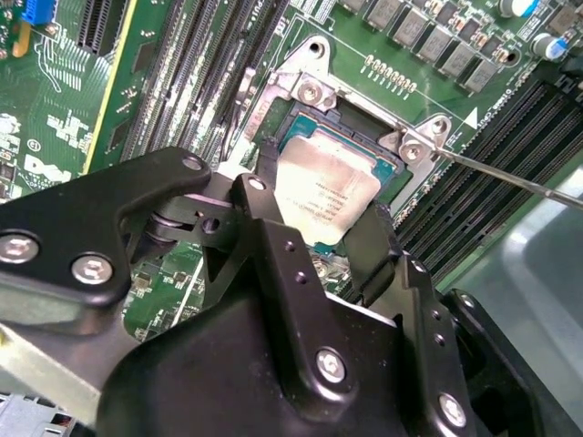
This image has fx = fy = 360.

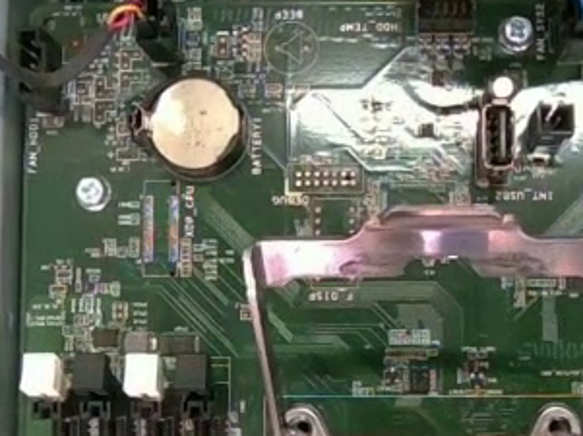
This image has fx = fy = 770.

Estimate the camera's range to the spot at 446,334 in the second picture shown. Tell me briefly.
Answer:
16.4 centimeters from the camera.
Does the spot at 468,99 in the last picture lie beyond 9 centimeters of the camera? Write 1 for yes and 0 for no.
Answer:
1
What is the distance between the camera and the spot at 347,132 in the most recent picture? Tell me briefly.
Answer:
17.5 centimeters from the camera.
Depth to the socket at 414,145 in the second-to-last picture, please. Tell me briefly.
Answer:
13.9 centimeters, roughly.
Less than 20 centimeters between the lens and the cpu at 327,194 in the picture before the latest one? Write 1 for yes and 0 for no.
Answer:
1
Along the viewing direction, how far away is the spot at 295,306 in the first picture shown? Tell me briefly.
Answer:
Looks like 6.9 centimeters.
